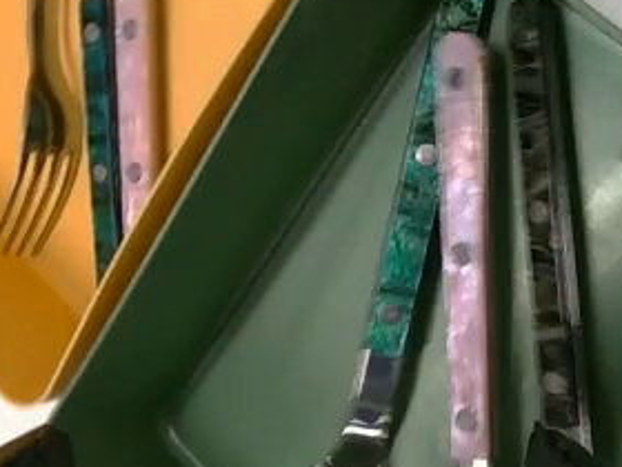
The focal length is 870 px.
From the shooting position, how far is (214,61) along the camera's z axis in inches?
11.58

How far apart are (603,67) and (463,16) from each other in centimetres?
4.0

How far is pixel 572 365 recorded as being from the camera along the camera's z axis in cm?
23.0

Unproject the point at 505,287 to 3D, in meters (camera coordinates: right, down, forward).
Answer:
(0.055, 0.016, 0.245)

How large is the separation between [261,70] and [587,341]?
114mm

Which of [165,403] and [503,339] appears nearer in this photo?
[503,339]

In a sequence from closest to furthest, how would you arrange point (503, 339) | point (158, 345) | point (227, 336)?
point (503, 339), point (158, 345), point (227, 336)

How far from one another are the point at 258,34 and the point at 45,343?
134 mm

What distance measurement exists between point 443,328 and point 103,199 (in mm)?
129

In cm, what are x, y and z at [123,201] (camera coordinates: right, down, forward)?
(-6.4, -1.0, 30.3)

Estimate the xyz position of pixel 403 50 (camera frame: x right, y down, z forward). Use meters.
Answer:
(0.027, -0.052, 0.259)

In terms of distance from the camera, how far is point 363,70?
0.831 ft

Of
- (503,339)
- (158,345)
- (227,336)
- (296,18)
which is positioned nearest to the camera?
(296,18)

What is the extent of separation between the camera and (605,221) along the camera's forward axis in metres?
0.236

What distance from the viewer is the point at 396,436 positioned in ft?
0.852

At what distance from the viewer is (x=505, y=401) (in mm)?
245

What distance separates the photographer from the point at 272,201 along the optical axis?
26.6cm

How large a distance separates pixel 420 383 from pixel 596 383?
0.167ft

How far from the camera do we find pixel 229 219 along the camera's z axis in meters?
0.255

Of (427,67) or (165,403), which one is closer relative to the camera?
(427,67)

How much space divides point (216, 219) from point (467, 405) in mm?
89

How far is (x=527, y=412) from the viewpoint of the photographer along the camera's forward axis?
242mm
